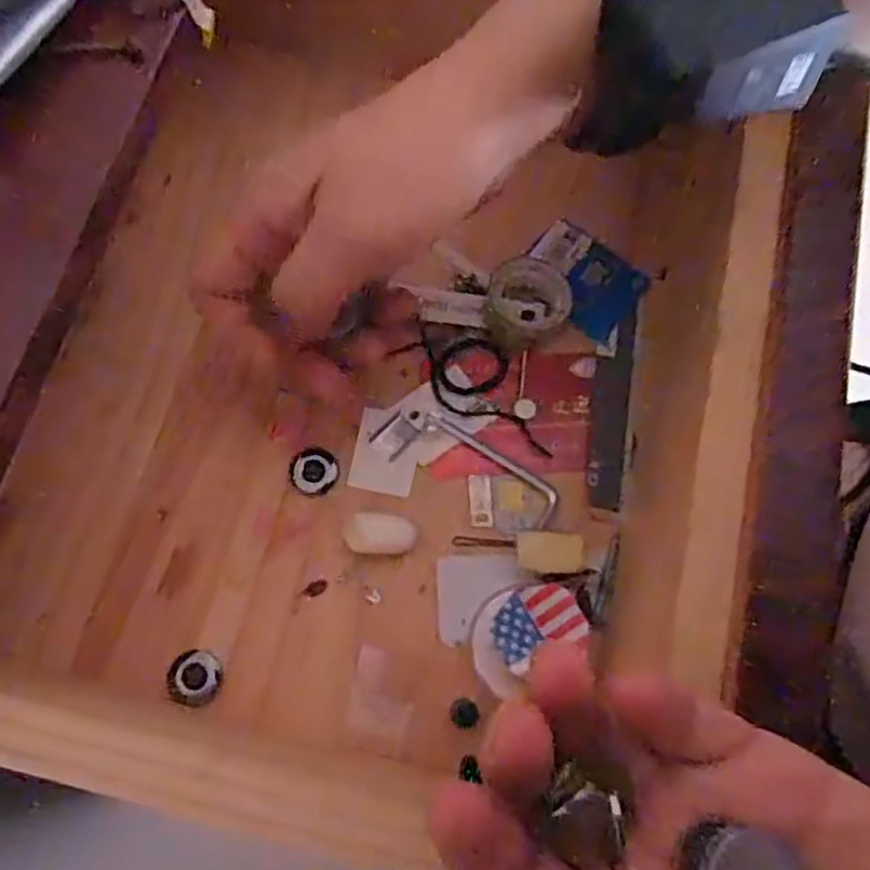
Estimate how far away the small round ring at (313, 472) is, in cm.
29.7
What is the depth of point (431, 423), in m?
0.296
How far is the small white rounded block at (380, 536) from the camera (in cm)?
28.6
